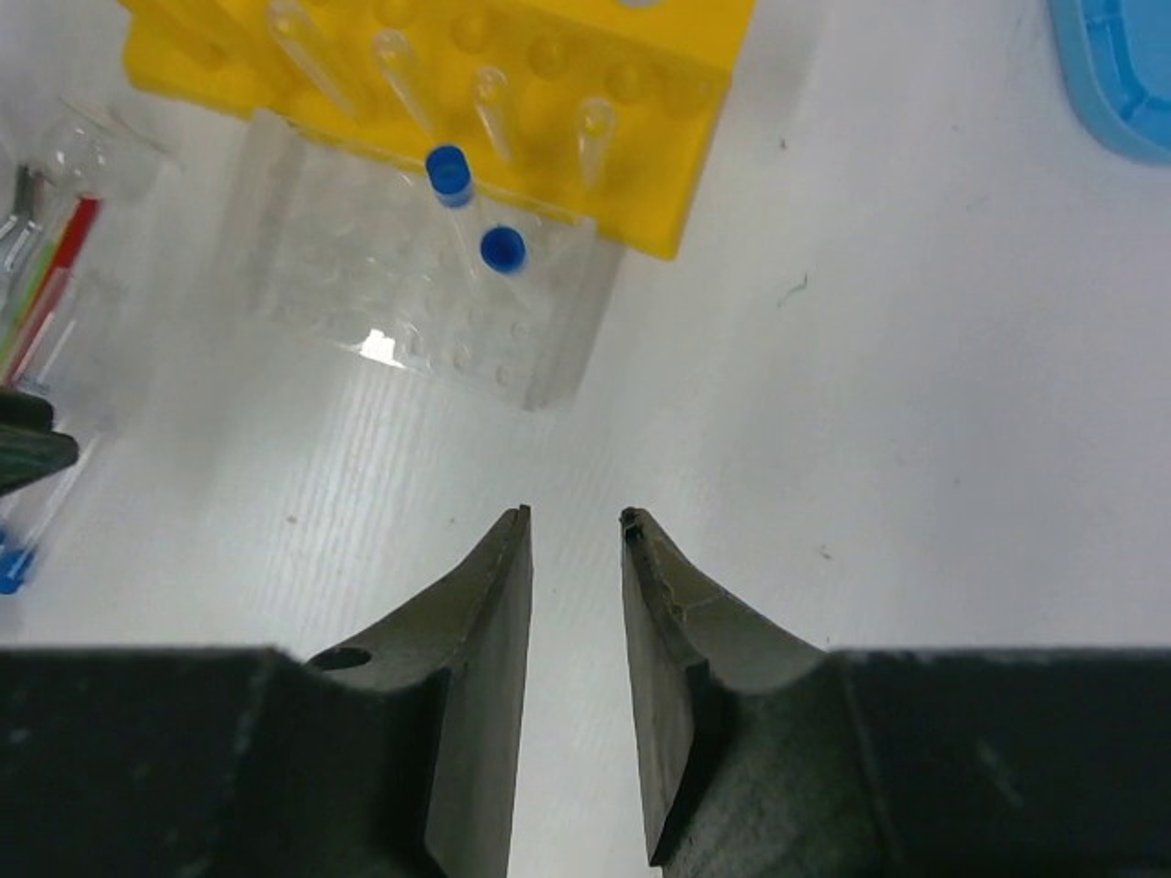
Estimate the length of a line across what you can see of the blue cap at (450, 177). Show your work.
True size ≈ 1.7 cm
Endpoints: (440, 146), (460, 205)
Apparent size = √((460 − 440)² + (205 − 146)²) = 62 px
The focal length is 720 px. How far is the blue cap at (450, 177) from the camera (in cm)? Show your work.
Depth = focal length × true size / apparent size = 720 × 1.7 / 62 = 19.7 cm
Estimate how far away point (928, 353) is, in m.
0.29
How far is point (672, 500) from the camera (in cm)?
30.2
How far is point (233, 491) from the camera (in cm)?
30.6
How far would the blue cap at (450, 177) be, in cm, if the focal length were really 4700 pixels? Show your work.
Depth = focal length × true size / apparent size = 4700 × 1.7 / 62 = 128.9 cm
